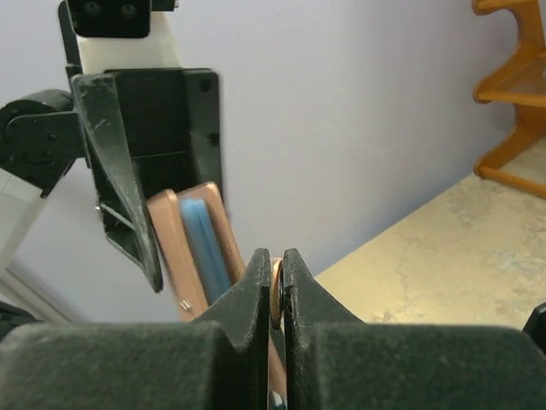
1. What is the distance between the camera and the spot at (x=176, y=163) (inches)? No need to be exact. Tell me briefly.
Roughly 10 inches.
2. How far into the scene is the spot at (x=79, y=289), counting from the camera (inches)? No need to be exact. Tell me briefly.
27 inches or so.
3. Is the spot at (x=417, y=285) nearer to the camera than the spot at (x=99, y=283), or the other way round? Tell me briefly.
The spot at (x=417, y=285) is nearer the lens.
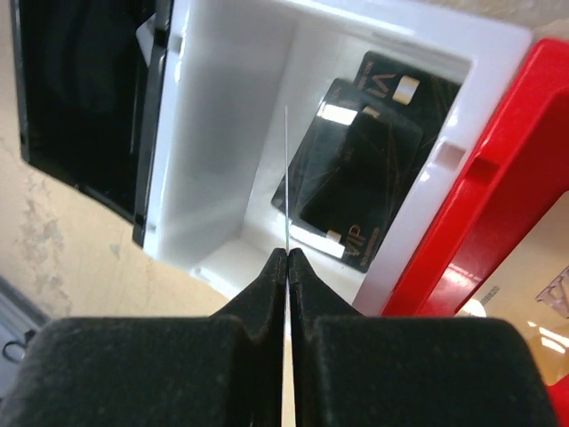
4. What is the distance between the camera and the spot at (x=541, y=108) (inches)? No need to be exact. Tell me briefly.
Roughly 3 inches.
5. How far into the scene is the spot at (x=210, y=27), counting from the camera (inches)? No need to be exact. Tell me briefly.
5 inches or so.
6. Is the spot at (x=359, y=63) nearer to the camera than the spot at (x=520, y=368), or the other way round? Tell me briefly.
The spot at (x=520, y=368) is nearer the lens.
